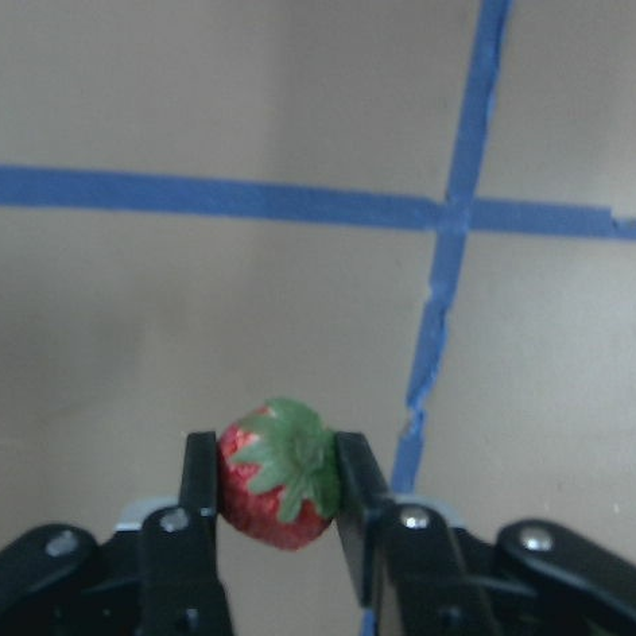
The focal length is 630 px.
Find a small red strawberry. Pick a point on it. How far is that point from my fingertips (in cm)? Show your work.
Where the fingertips would meet: pixel (277, 474), depth ≈ 15.9 cm
Small red strawberry: pixel (278, 472), depth ≈ 13.8 cm
Forward = object depth - fingertip depth = 13.8 - 15.9 = -2.1 cm
Right of the fingertips ≈ -0.1 cm
Down from the fingertips ≈ -0.6 cm
Distance = sqrt(forward^2 + right^2 + down^2) = sqrt((-2.1)^2 + (-0.1)^2 + (-0.6)^2) = 2.2 cm
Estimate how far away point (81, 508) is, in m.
0.194
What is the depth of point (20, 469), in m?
0.185
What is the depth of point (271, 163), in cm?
17.0
